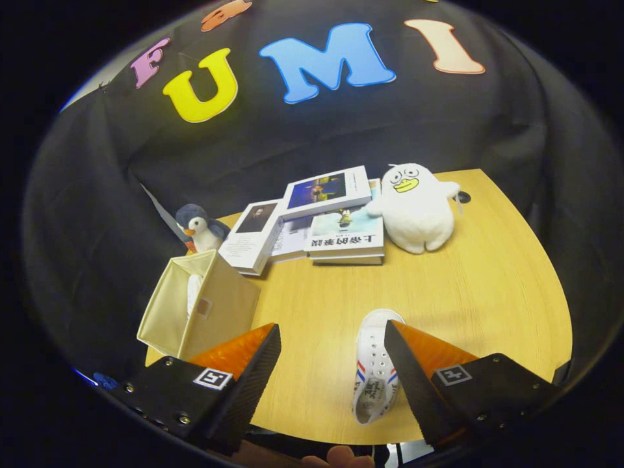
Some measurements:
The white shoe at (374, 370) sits 23.8cm from the camera.
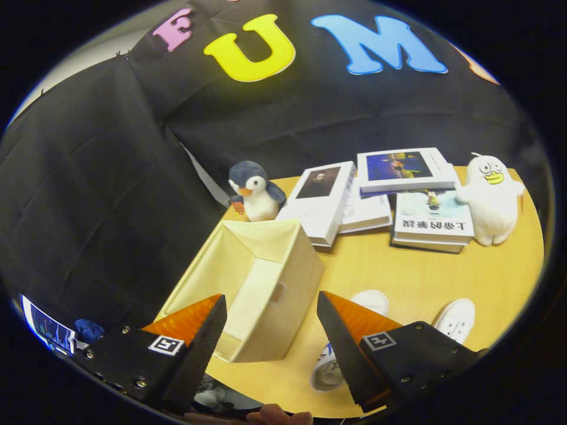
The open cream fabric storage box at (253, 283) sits 44.3cm from the camera.
